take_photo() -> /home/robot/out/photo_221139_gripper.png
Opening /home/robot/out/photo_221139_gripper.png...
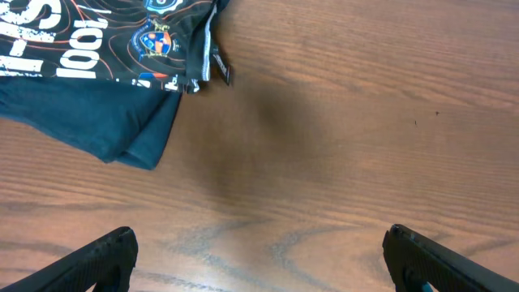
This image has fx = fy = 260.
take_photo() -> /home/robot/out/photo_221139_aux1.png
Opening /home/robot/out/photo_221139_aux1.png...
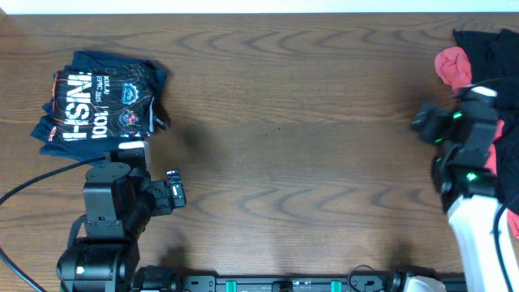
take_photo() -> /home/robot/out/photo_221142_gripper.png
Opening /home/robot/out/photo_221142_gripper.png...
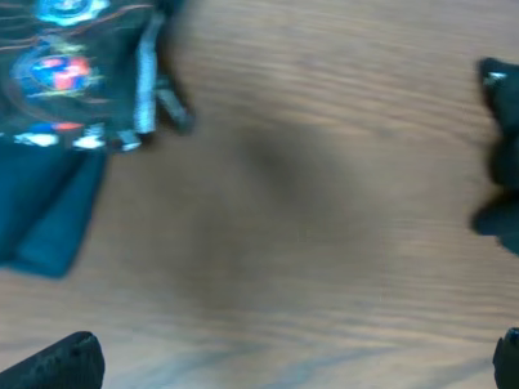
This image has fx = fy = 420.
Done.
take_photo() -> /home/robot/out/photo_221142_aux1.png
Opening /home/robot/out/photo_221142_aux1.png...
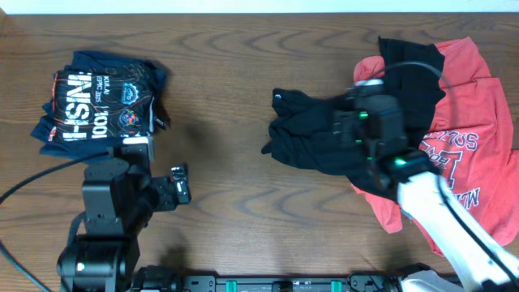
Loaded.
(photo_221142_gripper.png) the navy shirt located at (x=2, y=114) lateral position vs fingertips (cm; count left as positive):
17.2
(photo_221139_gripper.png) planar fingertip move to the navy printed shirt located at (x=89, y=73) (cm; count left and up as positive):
16.0, 2.6
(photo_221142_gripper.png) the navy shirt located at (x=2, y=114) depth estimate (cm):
23.9
